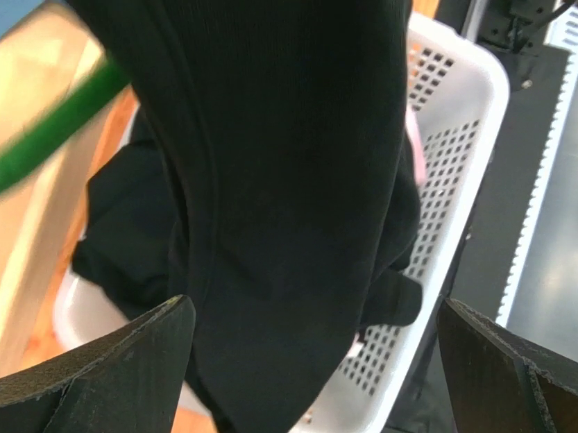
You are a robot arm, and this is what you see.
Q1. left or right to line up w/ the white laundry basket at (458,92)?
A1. right

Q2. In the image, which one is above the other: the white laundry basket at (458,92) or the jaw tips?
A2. In the image, the white laundry basket at (458,92) is above the jaw tips.

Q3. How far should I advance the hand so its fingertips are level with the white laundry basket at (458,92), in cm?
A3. Around 28.5 centimetres to go.

